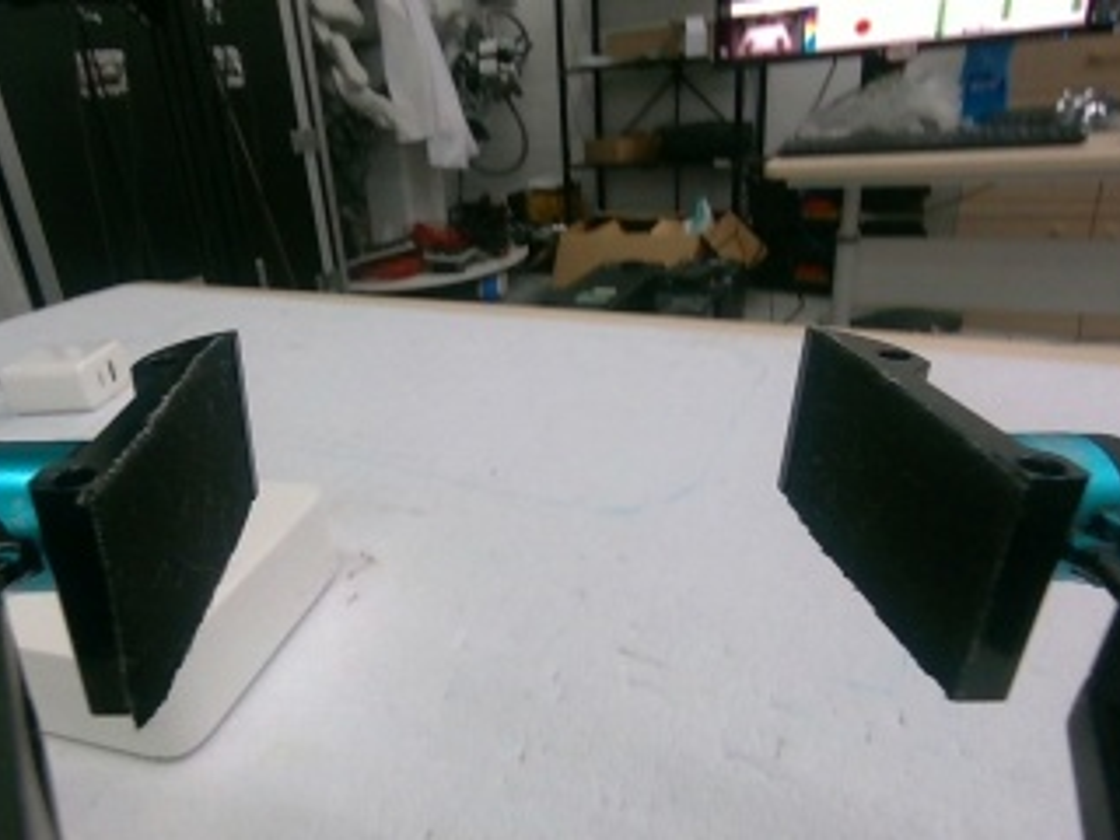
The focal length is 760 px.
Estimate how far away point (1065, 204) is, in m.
1.66
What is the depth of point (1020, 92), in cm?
183.7
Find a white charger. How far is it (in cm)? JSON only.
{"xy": [68, 376], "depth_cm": 40.4}
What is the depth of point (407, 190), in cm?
313.5
